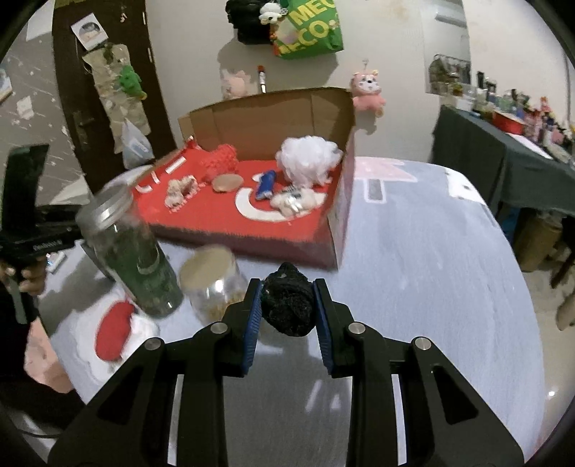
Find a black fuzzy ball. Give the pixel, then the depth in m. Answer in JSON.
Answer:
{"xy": [288, 305], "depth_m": 0.105}

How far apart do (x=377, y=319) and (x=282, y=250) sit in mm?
104

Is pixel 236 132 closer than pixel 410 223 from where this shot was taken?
No

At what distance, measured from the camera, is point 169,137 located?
1.457 meters

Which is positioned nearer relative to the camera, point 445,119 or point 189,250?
point 189,250

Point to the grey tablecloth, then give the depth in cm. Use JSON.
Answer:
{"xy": [431, 269], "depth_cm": 18.3}

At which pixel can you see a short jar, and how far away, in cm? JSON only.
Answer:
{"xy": [214, 284], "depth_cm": 11.8}

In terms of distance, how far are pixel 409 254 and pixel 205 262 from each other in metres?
0.192

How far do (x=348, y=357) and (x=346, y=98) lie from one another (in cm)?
36.1

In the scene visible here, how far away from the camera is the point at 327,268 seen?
20.6cm

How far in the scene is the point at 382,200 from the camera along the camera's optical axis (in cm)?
28.3

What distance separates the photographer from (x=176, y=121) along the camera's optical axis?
1412 mm

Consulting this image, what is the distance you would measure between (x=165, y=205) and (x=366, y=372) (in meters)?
0.393

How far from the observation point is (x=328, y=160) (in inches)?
11.99

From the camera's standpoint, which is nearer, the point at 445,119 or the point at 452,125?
the point at 452,125

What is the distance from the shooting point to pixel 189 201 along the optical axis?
1.161ft

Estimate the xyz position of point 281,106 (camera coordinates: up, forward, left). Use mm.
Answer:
(222, 360, 7)

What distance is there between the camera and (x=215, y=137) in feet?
1.454

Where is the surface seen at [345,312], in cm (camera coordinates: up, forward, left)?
(-3.5, 8.8, -2.5)

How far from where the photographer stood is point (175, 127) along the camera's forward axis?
4.745ft
